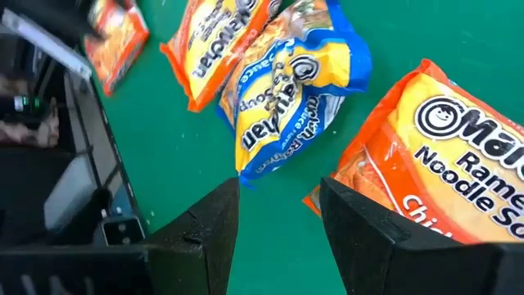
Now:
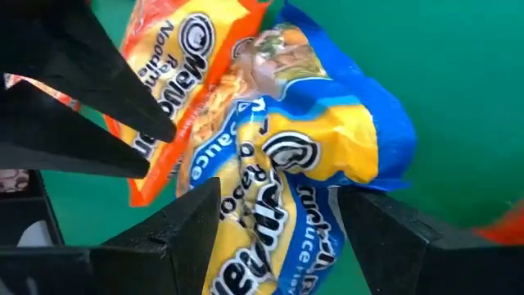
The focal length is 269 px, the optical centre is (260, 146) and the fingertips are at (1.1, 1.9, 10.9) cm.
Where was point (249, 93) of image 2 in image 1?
[285, 36]
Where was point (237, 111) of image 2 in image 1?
[276, 46]
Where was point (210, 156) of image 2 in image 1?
[254, 70]
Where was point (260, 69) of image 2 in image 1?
[295, 22]
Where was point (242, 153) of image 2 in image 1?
[277, 67]
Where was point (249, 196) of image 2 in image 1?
[276, 89]
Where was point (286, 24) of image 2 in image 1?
out of view
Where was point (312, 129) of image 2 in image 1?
[317, 53]
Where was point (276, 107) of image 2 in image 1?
[300, 43]
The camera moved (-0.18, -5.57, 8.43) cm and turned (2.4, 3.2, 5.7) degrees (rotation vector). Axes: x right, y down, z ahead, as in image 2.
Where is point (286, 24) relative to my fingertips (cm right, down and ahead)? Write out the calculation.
Match in image 1: out of view, so can't triangulate
Depth by eye: about 13.6 cm
Right of the camera = (x - centre x) * depth / focal length = (286 - 260) * 13.6 / 269 = 1.3 cm
Down from the camera = (y - centre y) * depth / focal length = (24 - 146) * 13.6 / 269 = -6.2 cm
Offset = (right, down, depth) - fingertips = (1.3, -6.2, 13.6) - (1.1, 1.9, 10.9) = (0.2, -8.1, 2.7) cm
Between the fingers? no
